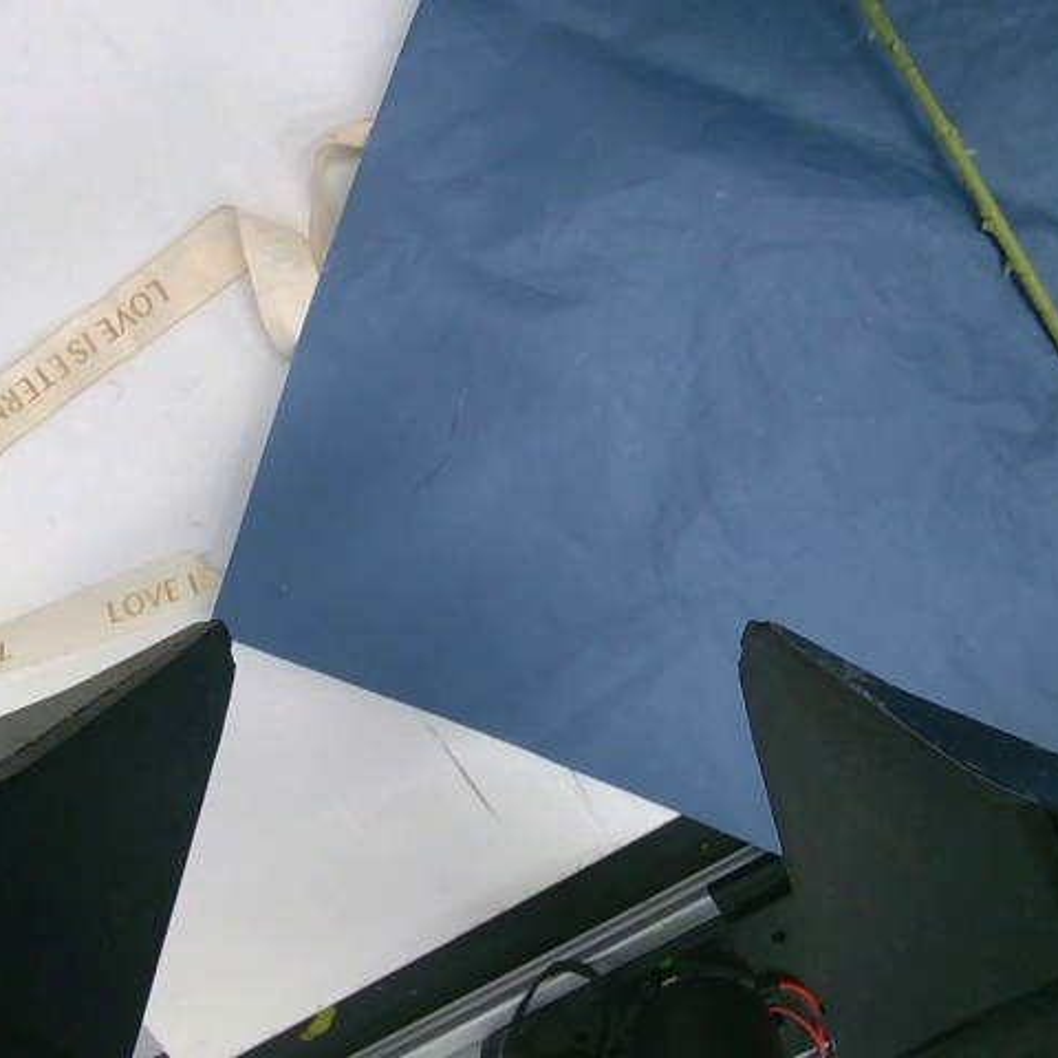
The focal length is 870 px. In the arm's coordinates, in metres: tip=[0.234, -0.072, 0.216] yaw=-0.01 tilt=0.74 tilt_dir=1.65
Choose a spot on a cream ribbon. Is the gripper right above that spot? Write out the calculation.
Cream ribbon: at (71, 364)
Going straight down, the gripper lands at: (524, 536)
Gap right in the picture ≈ -0.186 m
Gap up in the picture ≈ 0.070 m
Picture right, in the arm's axes = (cos(yaw), sin(yaw)) = (cos(-0.01), sin(-0.01)) = (1.000, -0.010)
Picture up, in the arm's axes = (-sin(yaw), cos(yaw)) = (0.010, 1.000)
Move = gap right × picture right + gap up × picture up = -0.186 × (1.000, -0.010) + 0.070 × (0.010, 1.000) = (-0.185, 0.072) m
New position = tip + move = (0.234, -0.072) + (-0.185, 0.072) = (0.049, 0.000) m
Distance to move = √((-0.185)² + 0.072²) = 0.199 m
Lined up (within 0.02 m)? 0.199 ≥ 0.02, so no
